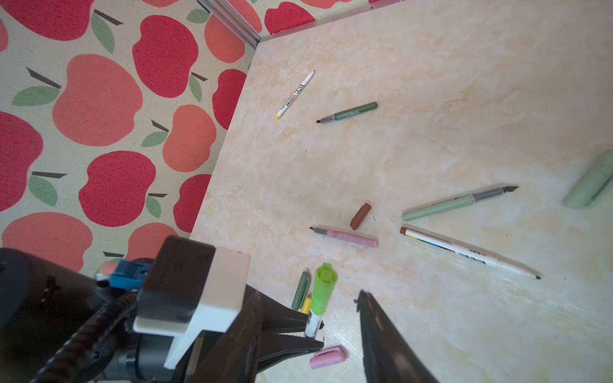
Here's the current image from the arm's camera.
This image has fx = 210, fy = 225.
In Hebrew reading order, which of the dark green pen near column 351, row 112 or the sage pen near column 454, row 203 would be read first?
=> the sage pen
To stack the brown cap near column 360, row 216 on top of the sage pen near column 454, row 203, which way across the picture must the brown cap near column 360, row 216 be moved, right or left?
=> right
If the two were slid sideways, each keeping its distance from the camera, until they overlapped in the picture, which of the sage pen near column 454, row 203 or the dark green pen near column 351, row 112 would be partly hidden?
=> the dark green pen
Should the gripper head left in the camera's view if it wants to get sideways closer to the dark green pen near column 351, row 112?
=> no
